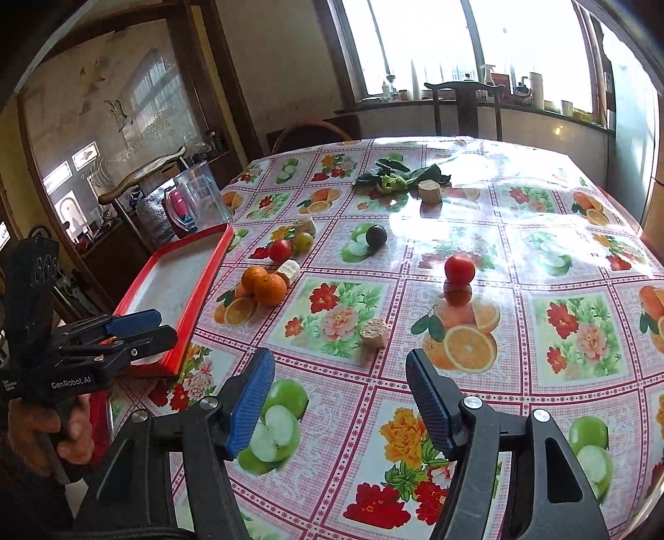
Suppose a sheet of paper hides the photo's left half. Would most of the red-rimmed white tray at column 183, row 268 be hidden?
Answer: yes
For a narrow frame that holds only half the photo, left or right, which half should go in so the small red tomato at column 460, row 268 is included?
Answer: right
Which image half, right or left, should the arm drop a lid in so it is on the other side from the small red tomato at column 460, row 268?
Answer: left
